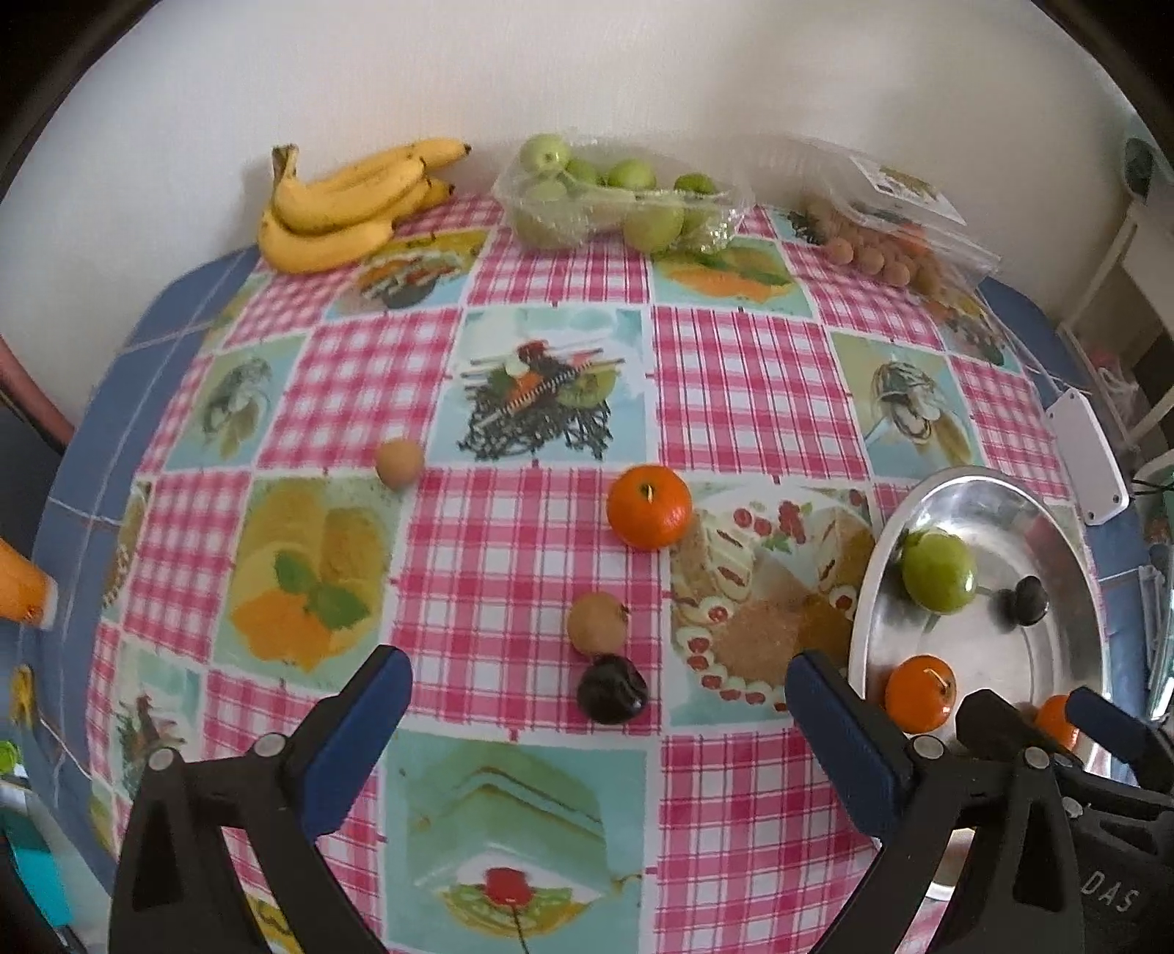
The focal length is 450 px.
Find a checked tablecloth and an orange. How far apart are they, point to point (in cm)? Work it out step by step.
Checked tablecloth: at (739, 381), depth ≈ 25.1 cm
Orange: at (649, 507), depth ≈ 18.6 cm
Gap across the image ≈ 10.0 cm
Depth gap = 25.1 - 18.6 = 6.5 cm
Total distance = sqrt(gap across the image^2 + depth gap^2) = sqrt(10.0^2 + 6.5^2) = 11.9 cm
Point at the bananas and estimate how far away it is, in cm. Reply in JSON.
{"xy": [346, 200], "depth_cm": 27.5}
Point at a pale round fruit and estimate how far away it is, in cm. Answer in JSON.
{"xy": [398, 461], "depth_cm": 20.9}
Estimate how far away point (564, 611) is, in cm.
19.8
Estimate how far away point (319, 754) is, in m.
0.062
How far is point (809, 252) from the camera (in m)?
0.324
